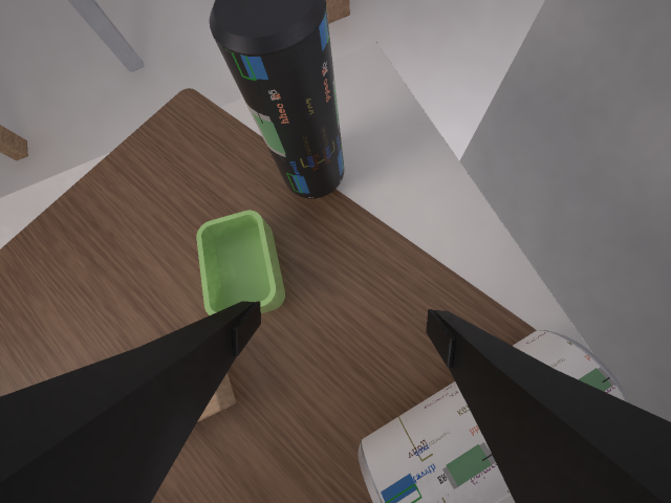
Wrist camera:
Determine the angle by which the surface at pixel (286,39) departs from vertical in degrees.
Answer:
45°.
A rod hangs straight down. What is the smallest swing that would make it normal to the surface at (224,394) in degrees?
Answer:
90°.
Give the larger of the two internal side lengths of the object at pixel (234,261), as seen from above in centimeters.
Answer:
6.7 cm.
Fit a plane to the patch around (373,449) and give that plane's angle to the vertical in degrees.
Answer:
26°.
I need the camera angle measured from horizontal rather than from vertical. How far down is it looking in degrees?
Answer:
72°.
